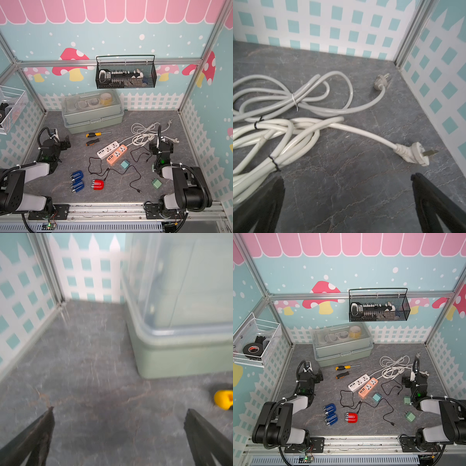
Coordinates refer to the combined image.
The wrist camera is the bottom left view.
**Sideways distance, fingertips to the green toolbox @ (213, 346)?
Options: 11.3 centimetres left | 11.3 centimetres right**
11.3 centimetres right

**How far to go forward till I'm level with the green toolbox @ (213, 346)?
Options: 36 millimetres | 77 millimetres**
77 millimetres

